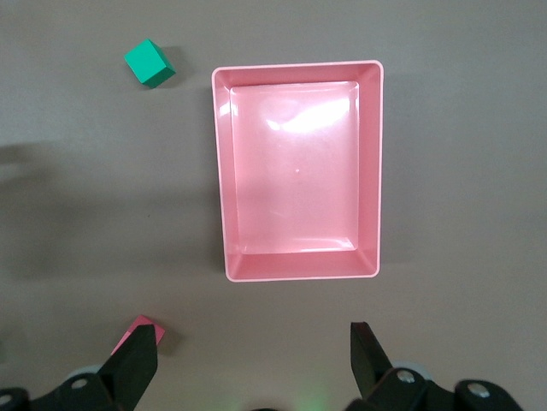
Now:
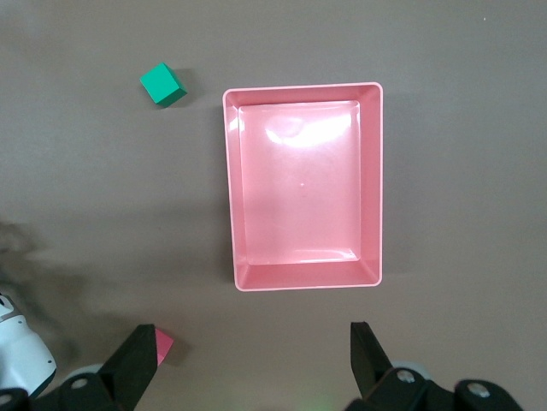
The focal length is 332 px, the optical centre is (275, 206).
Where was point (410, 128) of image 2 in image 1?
[412, 112]
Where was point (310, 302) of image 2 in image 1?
[305, 293]
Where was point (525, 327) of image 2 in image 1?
[526, 319]
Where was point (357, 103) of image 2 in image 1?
[356, 84]
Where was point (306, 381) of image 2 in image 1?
[300, 372]
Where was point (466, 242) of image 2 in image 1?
[467, 232]
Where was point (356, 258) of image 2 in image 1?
[353, 247]
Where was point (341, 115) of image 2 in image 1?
[339, 97]
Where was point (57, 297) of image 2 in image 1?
[44, 286]
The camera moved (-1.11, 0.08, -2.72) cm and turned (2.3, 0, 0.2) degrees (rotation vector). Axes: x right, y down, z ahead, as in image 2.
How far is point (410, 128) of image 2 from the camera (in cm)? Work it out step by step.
Match in image 1: (412, 112)
Lens distortion: small
With the camera's turn undone = (412, 112) rotated by (-2.3, 0, -0.2) degrees = (410, 126)
Parallax in y = 126 - 128 = -2 px, too small to triangulate
Estimated depth: about 59.9 cm
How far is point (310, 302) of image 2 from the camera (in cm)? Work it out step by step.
Match in image 1: (305, 293)
Lens distortion: small
With the camera's turn undone = (305, 293) rotated by (-2.3, 0, -0.2) degrees = (306, 307)
Parallax in y = 307 - 302 = 5 px, too small to triangulate
Estimated depth: about 65.7 cm
